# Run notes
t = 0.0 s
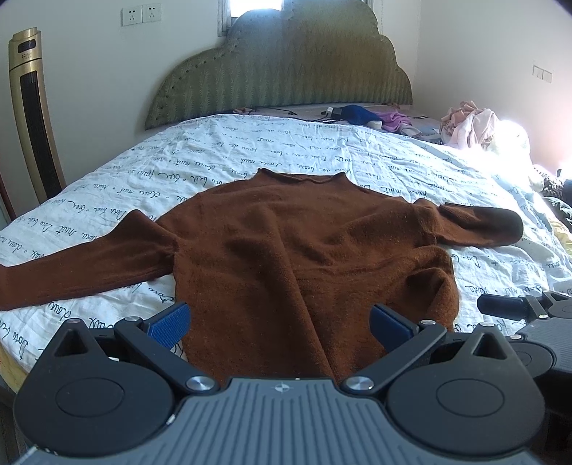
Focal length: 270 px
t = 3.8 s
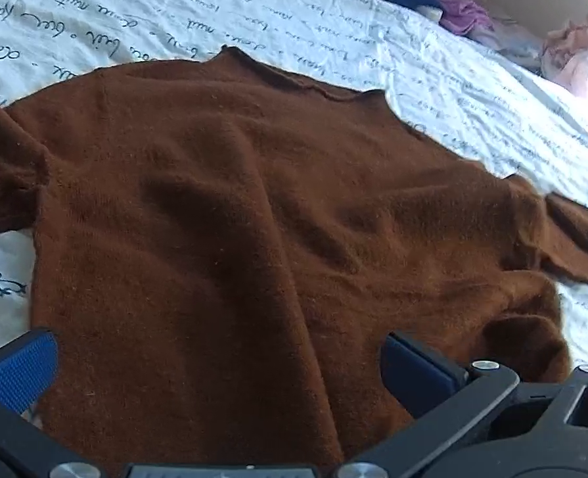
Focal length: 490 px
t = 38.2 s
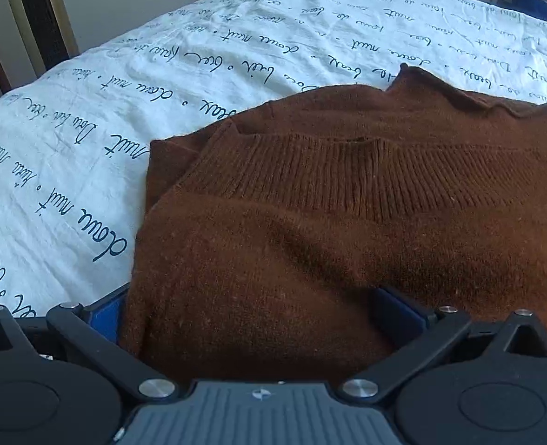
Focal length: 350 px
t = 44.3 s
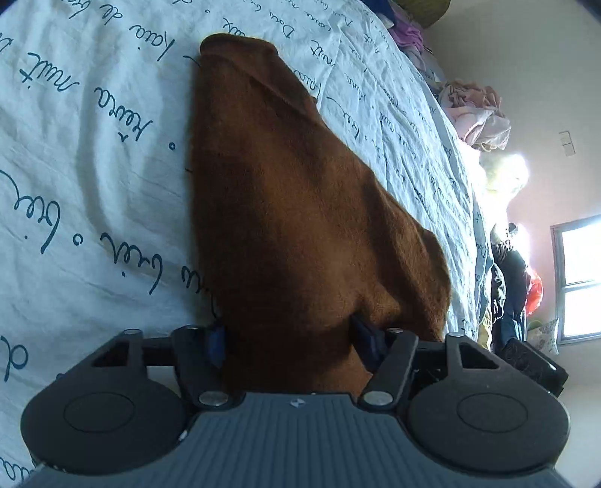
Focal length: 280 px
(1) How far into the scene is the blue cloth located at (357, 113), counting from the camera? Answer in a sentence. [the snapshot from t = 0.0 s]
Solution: The scene depth at the blue cloth located at (357, 113) is 117.7cm.
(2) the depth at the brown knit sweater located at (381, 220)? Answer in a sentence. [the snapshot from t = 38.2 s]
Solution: The brown knit sweater located at (381, 220) appears at a camera distance of 16.6cm.
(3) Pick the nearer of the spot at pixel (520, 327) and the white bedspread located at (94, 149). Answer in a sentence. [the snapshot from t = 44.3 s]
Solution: Comparing the spot at pixel (520, 327) and the white bedspread located at (94, 149), the smaller distance from the camera belongs to the white bedspread located at (94, 149).
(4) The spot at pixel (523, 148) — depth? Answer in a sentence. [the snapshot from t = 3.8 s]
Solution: Along the camera's viewing axis, the spot at pixel (523, 148) is 56.8cm out.
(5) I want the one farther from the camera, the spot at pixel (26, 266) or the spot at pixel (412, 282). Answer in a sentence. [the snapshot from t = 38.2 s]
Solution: For the spot at pixel (26, 266) versus the spot at pixel (412, 282), the deeper object is the spot at pixel (26, 266).
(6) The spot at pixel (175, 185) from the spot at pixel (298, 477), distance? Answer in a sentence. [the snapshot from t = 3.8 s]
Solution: The real-world distance between the spot at pixel (175, 185) and the spot at pixel (298, 477) is approximately 24.3cm.
